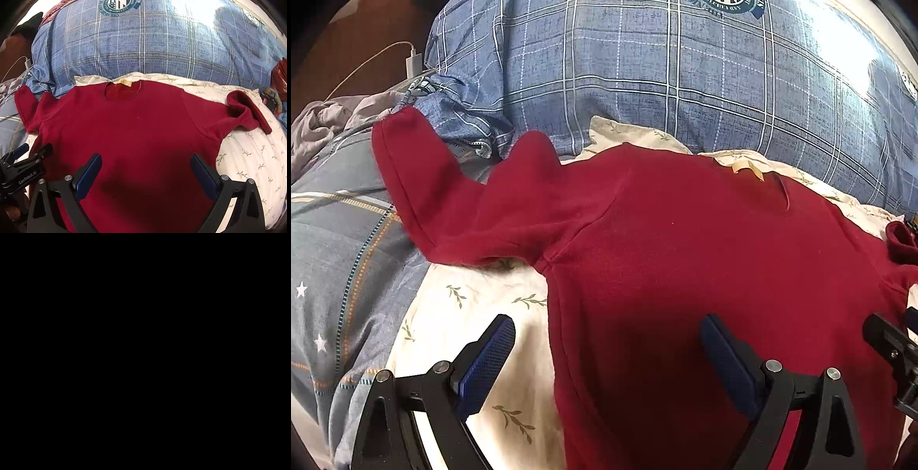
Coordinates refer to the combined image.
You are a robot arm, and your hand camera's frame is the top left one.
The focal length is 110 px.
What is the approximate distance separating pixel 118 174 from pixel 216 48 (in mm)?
425

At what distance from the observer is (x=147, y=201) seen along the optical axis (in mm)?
104

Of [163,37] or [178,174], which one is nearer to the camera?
[178,174]

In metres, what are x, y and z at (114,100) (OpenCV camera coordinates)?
(-0.070, -0.048, 0.238)

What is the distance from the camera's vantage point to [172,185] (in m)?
0.116

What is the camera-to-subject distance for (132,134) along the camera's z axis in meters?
0.171

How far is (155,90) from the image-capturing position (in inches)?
10.00

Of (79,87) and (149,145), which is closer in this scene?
(149,145)

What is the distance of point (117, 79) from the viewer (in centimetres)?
33.7

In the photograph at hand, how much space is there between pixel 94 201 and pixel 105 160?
0.202 feet

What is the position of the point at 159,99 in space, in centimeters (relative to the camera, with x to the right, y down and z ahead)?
(3.0, -4.8, 23.1)

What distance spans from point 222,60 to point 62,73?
603 mm

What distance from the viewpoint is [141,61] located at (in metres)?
0.307

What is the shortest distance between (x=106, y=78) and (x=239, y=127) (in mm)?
406

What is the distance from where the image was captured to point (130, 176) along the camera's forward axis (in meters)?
0.125

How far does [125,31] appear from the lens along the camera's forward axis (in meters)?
0.260
